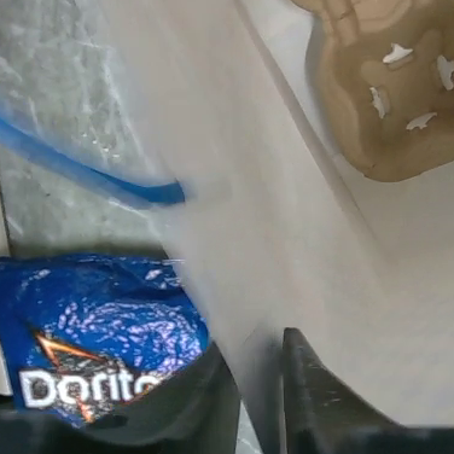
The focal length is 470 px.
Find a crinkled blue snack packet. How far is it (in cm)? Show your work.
Location: (94, 327)
Endpoints: (2, 352), (188, 299)
Size in the image = √((188 - 2)² + (352 - 299)²) = 193 px
Physical size ≈ 15.5 cm
Distance from the camera = focal length · physical size / size in the image = 470 · 15.5 / 193 = 37.7 cm
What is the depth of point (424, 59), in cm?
30.2
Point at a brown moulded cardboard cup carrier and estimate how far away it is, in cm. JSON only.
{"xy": [411, 79], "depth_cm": 30.7}
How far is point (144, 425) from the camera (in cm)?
7.3
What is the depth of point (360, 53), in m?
0.299
